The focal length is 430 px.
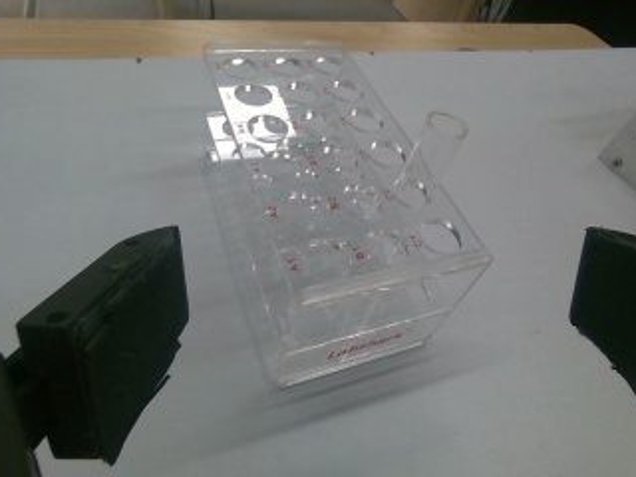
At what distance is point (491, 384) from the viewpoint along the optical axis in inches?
8.10

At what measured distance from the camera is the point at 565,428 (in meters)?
0.20

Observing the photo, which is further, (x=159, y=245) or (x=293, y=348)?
(x=293, y=348)

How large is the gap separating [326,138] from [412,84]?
0.22m

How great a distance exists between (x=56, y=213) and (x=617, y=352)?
0.24 m

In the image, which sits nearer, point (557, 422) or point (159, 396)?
point (159, 396)

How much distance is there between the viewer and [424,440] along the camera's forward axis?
184 millimetres

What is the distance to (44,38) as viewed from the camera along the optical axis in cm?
35.5

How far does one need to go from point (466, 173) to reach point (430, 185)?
0.14 m

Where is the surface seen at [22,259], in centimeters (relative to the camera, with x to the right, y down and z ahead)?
(-13.9, 1.0, 20.8)

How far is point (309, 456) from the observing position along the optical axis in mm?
173

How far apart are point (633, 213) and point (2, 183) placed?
0.41 m

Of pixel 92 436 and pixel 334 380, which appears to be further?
pixel 334 380

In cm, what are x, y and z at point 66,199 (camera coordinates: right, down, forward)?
(-13.4, -2.1, 23.4)

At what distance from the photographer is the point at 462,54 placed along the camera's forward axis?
1.401 feet

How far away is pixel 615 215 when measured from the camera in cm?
30.6

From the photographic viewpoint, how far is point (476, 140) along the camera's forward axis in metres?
0.34

